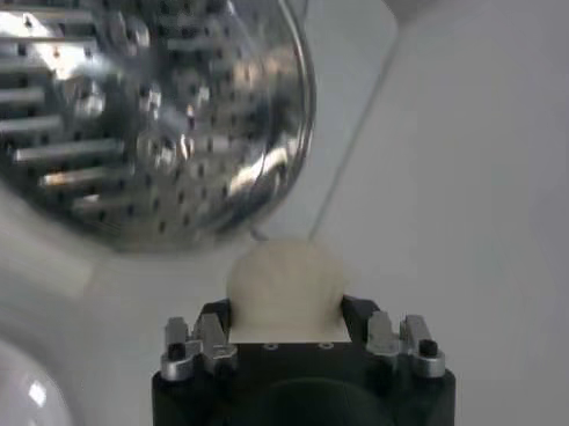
### Please compare point (148, 329) and point (347, 214) and say which is nearer to the camera.
Point (148, 329) is nearer.

### Can you tell how far point (481, 401) is from the camera?
Its depth is about 36.4 centimetres.

### Is it the case that point (221, 257) is closer to the camera than point (376, 142)? Yes or no?
Yes

### More than 30 centimetres between the camera and point (557, 208)? Yes or no?
Yes

### Between point (221, 257) and point (253, 97), how far is it?
Close to 24.9 centimetres.

### distance camera point (253, 97)
Somewhere near 38.7 centimetres.

